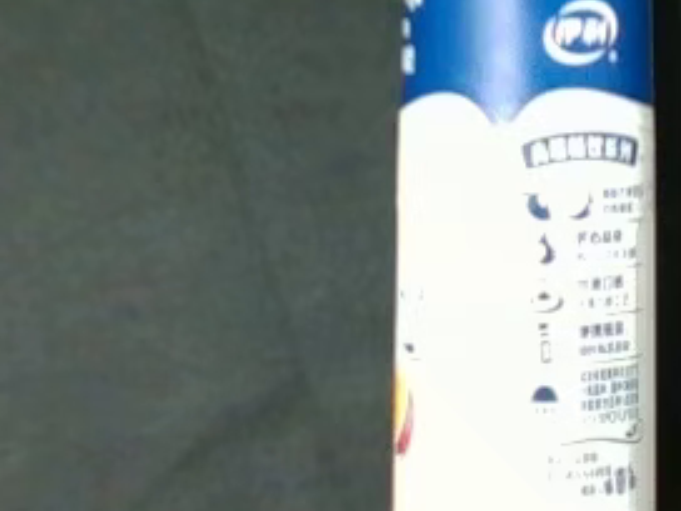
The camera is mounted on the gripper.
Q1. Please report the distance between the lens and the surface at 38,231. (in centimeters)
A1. ~33.2 centimeters

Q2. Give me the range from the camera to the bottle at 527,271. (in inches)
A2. ~10.7 inches

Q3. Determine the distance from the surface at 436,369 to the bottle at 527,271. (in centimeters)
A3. ~2.5 centimeters

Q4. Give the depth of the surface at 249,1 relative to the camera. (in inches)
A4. ~12.7 inches

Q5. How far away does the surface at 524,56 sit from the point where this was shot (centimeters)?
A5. ~26.7 centimeters

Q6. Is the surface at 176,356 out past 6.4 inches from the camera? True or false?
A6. True

